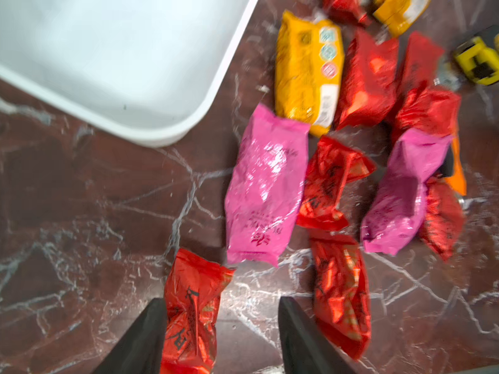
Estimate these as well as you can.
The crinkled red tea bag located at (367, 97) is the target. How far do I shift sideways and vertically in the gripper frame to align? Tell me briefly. It's 15.4 cm to the right and 6.7 cm up.
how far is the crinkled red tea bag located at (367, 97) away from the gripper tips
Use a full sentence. Right now, the crinkled red tea bag located at (367, 97) is 24.3 cm from the gripper tips.
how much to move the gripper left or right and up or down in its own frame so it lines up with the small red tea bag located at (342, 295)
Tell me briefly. Shift 11.0 cm to the right and 8.1 cm down.
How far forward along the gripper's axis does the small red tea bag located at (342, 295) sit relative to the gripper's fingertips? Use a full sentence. Ignoring sideways offset, the small red tea bag located at (342, 295) is ahead of the fingertips along the gripper's axis by 6.7 cm.
